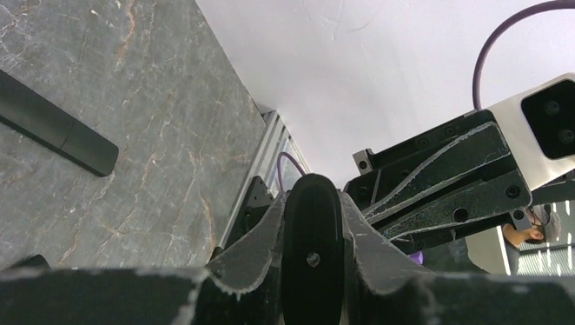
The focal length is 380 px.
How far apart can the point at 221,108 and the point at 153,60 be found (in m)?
0.153

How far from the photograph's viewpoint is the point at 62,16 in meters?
0.408

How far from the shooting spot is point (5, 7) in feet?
1.170

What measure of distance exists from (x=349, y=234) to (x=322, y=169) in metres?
0.833

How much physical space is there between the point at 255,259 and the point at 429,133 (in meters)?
0.184

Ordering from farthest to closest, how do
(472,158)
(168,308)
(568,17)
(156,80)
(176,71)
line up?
1. (568,17)
2. (176,71)
3. (156,80)
4. (472,158)
5. (168,308)

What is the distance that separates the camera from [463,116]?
0.229 m

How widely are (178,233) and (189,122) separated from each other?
163 millimetres

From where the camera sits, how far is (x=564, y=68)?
0.662 m

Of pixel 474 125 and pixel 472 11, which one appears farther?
pixel 472 11

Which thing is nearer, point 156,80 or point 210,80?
point 156,80

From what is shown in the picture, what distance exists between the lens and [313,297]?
0.078 m

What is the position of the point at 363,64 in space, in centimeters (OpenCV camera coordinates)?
(15.4, -19.7, 73.8)

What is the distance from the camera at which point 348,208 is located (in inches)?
4.73

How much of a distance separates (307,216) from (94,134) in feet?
1.227

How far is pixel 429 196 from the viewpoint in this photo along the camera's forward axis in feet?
0.680

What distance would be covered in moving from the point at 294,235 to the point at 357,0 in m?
0.671

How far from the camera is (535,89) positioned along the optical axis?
0.212m

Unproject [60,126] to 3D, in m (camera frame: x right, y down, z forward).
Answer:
(-0.211, -0.034, 0.365)

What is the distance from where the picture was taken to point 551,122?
0.205 meters

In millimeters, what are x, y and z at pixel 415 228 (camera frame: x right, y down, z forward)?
(70, 36, 200)

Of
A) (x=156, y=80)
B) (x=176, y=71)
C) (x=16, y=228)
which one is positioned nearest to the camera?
(x=16, y=228)

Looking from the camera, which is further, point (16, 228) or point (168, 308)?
point (16, 228)
